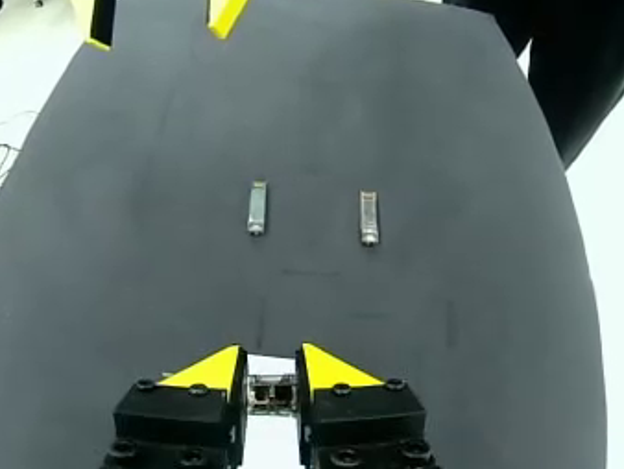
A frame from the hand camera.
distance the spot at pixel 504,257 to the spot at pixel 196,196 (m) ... 0.303
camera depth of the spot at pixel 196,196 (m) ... 0.364
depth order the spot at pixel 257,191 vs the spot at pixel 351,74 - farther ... spot at pixel 351,74
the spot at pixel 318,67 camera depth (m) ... 0.452
